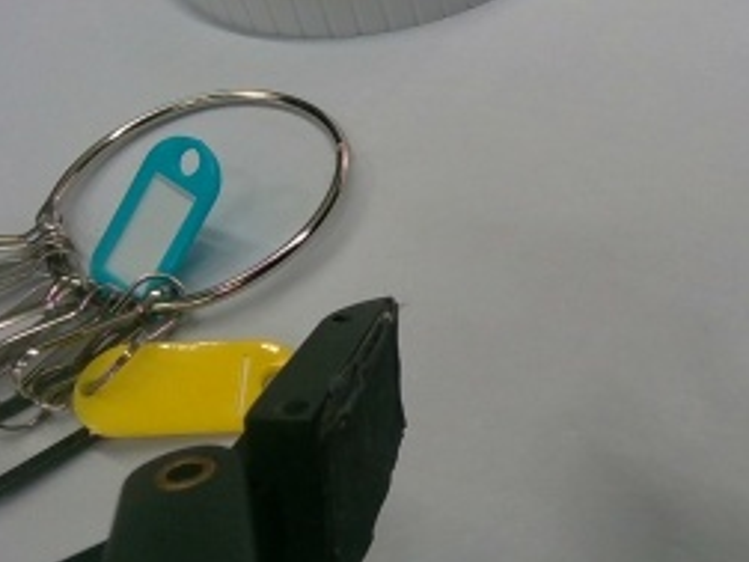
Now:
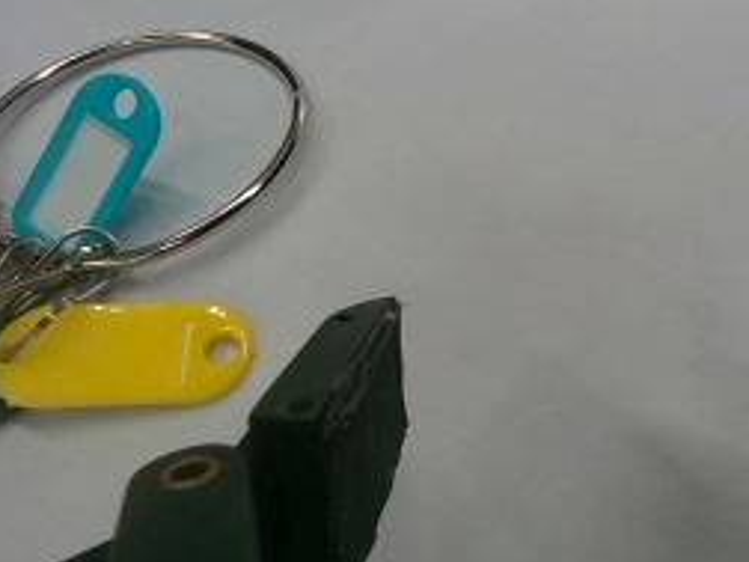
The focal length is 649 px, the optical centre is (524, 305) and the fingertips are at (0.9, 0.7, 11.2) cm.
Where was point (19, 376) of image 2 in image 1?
[100, 407]
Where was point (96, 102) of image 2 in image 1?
[164, 161]
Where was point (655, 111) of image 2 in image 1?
[672, 148]
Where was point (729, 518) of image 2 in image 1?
[733, 531]
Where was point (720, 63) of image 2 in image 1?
[735, 100]
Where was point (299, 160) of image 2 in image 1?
[343, 206]
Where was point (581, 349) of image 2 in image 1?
[595, 374]
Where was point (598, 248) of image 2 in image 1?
[616, 279]
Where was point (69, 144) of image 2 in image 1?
[141, 199]
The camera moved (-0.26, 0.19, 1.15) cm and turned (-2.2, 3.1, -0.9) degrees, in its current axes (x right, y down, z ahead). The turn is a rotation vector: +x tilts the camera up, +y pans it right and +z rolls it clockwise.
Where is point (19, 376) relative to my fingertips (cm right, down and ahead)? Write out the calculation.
In image 1: (100, 407)
Lens distortion: small
Without the rotation = (100, 407) rotated by (2.2, -3.1, 0.9) degrees = (49, 378)
Shift in x = 49 − 19 = 30 px
Pixels from centre = 49 − 524 = -475 px
Depth = (focal length × move right − pixels from centre × move ahead) ÷ shift = (649 × (-0.26) − (-475) × 1.15) ÷ 30 = (-168.74 − (-546.25)) ÷ 30 = 377.51 ÷ 30 = 12.6 cm
Right of the camera = (x − centre x) × depth ÷ focal length = (19 − 524) × 12.6 ÷ 649 = -9.8 cm
Down from the camera = (y − centre y) × depth ÷ focal length = (376 − 305) × 12.6 ÷ 649 = 1.4 cm
From the fingertips = (right, down, depth) − fingertips = (-9.8, 1.4, 12.6) − (0.9, 0.7, 11.2) = (-10.7, 0.7, 1.4) cm
Between the fingers? no
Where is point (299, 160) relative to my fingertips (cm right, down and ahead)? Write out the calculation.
In image 1: (343, 206)
Lens distortion: small, but the point shifts too little to triangulate reliably
Depth by eye ≈ 16.7 cm
Right of the camera = (x − centre x) × depth ÷ focal length = (299 − 524) × 16.7 ÷ 649 = -5.8 cm
Down from the camera = (y − centre y) × depth ÷ focal length = (160 − 305) × 16.7 ÷ 649 = -3.7 cm
From the fingertips = (right, down, depth) − fingertips = (-5.8, -3.7, 16.7) − (0.9, 0.7, 11.2) = (-6.7, -4.4, 5.5) cm
Between the fingers? no
